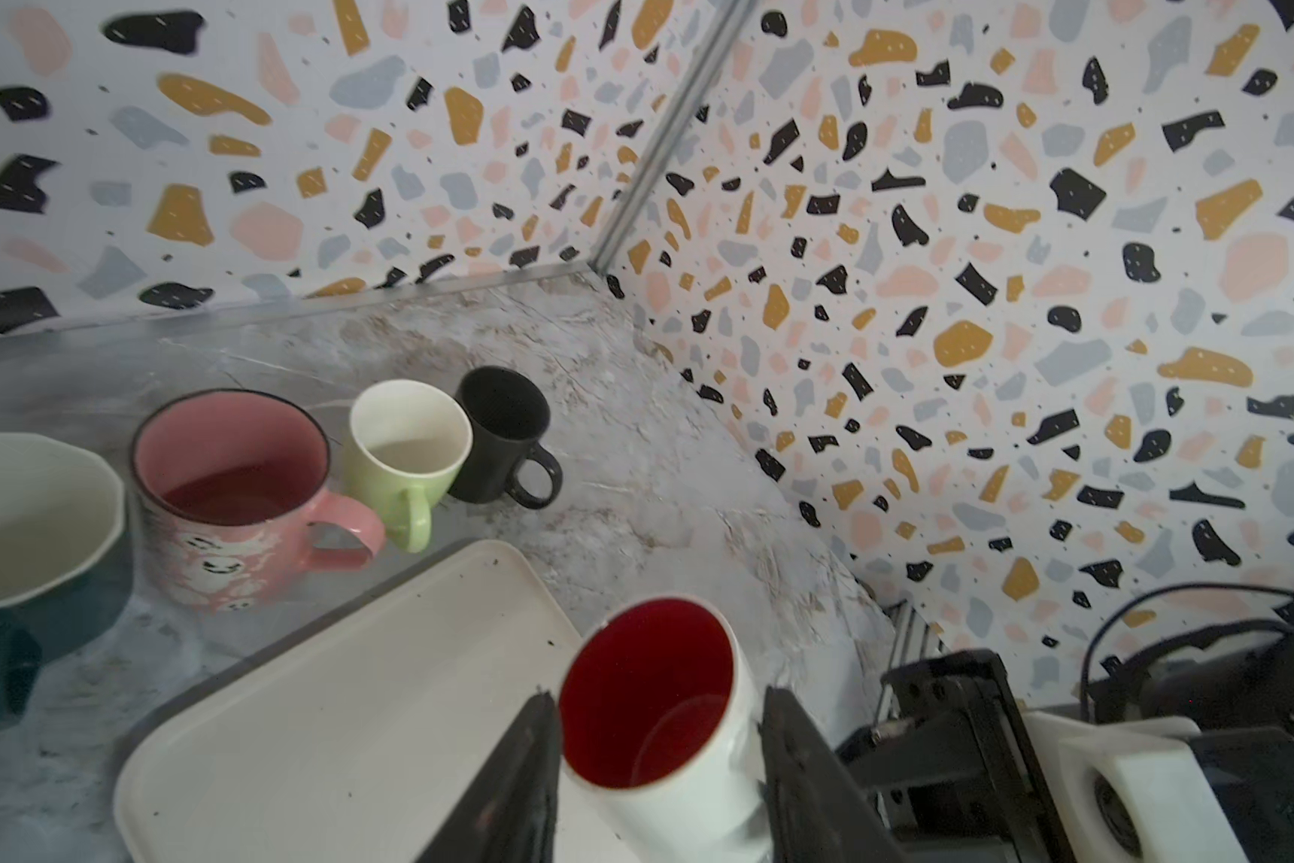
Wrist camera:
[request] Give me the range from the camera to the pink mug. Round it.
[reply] 31 cm
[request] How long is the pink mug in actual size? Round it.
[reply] 13 cm
